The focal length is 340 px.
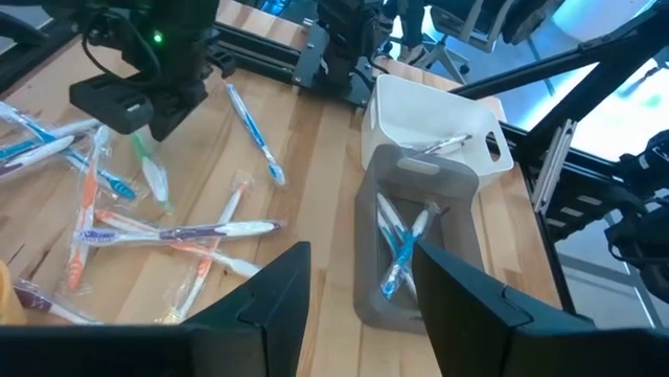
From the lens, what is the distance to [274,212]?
39.4cm

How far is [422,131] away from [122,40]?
16.26 inches

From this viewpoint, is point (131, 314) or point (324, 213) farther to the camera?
point (324, 213)

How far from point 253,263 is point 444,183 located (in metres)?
0.256

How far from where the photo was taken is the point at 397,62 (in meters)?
0.685

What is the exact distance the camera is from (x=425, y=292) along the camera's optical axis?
0.305ft

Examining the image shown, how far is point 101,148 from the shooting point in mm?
374

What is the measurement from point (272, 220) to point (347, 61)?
269 millimetres

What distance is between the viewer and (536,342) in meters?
0.051

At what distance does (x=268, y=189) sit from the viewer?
16.15 inches

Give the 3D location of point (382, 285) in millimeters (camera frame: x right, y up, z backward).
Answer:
(44, -91, -330)

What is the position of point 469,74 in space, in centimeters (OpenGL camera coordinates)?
(97.8, 85.6, -247.2)

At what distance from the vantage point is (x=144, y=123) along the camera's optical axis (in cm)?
28.8

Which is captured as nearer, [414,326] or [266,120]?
[414,326]

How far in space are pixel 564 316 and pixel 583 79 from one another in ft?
1.810

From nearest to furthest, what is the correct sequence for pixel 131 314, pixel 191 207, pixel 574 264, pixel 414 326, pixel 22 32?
pixel 131 314 < pixel 414 326 < pixel 191 207 < pixel 22 32 < pixel 574 264

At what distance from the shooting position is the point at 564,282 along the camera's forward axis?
0.465m

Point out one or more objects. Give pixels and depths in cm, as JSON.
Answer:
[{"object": "white tray", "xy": [397, 105], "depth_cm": 51.5}, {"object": "grey tray", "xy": [365, 261], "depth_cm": 35.0}]
